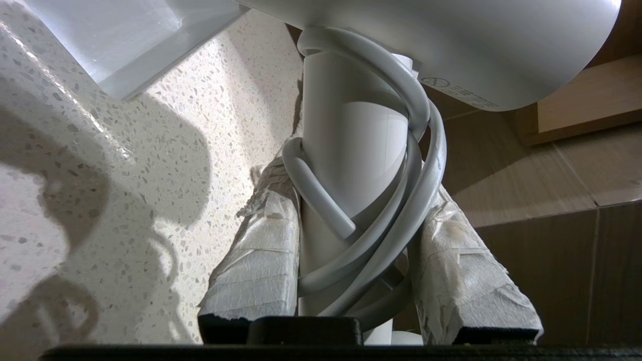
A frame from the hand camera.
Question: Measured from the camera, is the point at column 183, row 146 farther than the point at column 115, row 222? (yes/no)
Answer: Yes.

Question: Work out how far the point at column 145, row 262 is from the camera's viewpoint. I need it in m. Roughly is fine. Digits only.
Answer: 0.22

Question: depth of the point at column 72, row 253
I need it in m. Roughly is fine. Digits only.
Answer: 0.18

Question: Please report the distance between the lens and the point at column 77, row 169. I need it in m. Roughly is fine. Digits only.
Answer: 0.19

